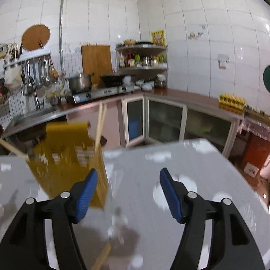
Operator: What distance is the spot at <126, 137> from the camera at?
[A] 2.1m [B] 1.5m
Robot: B
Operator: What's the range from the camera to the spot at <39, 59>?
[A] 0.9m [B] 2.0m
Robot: A
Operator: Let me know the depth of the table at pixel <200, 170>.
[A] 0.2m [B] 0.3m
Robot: B
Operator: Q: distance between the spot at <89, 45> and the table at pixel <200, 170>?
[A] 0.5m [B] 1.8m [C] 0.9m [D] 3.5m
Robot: B
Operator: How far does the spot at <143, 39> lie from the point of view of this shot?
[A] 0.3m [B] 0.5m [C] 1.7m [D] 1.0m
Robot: C
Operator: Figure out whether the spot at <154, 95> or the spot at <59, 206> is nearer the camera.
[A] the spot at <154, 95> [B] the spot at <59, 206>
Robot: B
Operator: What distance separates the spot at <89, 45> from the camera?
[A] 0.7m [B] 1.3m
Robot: B
